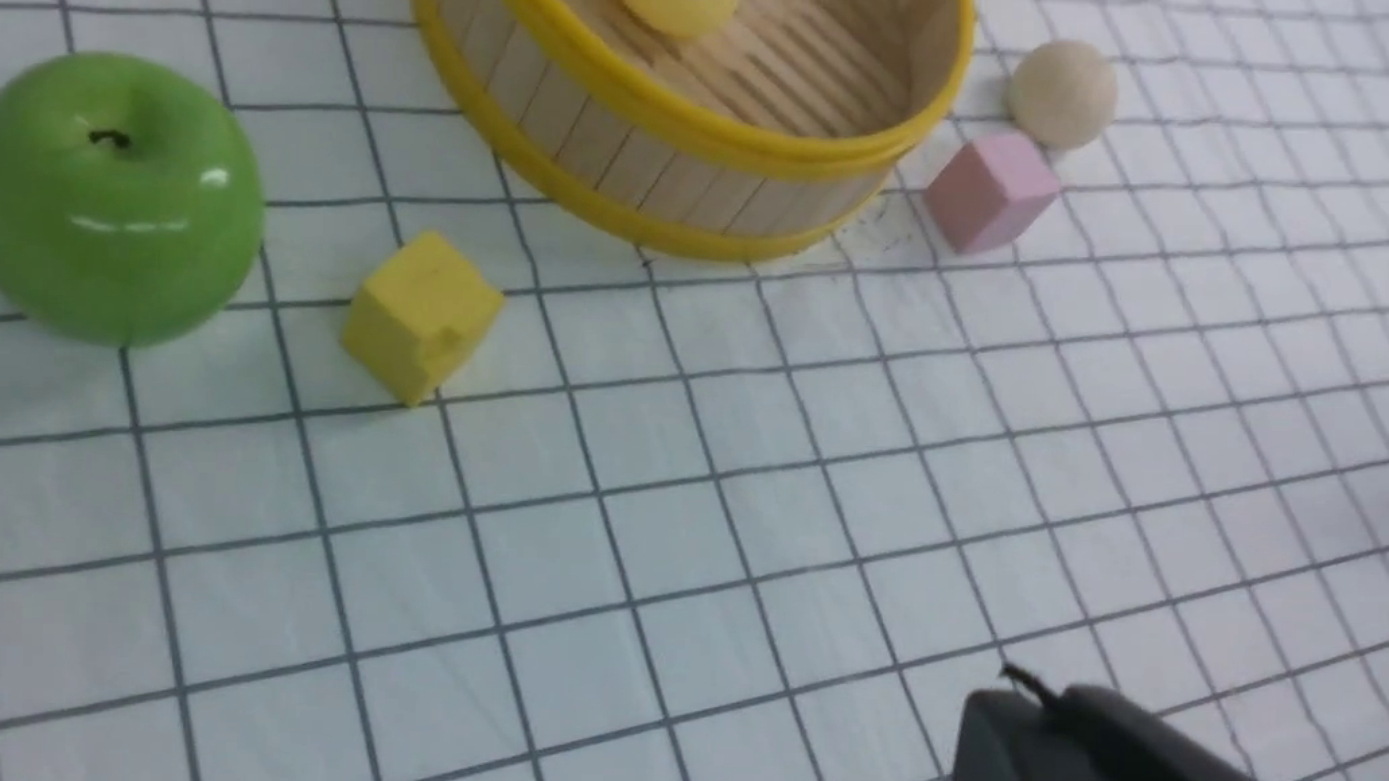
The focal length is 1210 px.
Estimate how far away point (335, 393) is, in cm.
39.9
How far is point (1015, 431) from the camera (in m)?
0.523
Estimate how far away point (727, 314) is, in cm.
48.2
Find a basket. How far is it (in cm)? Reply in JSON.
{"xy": [695, 146], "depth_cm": 42.2}
